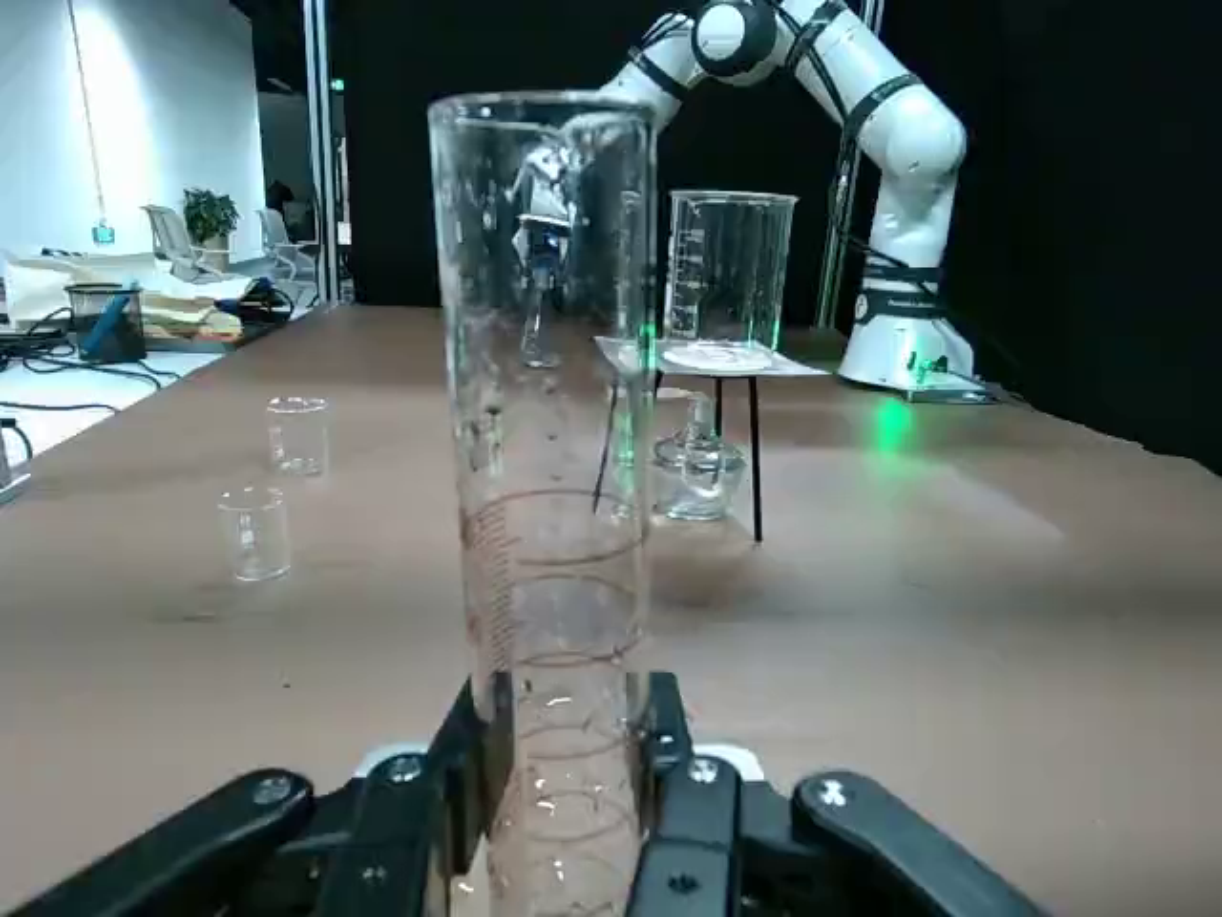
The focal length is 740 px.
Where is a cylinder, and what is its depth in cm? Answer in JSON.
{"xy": [545, 205], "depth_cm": 10.3}
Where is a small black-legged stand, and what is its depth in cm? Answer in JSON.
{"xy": [757, 514], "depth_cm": 56.7}
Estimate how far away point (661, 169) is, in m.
1.614
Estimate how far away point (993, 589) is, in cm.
51.1
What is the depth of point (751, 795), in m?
0.110
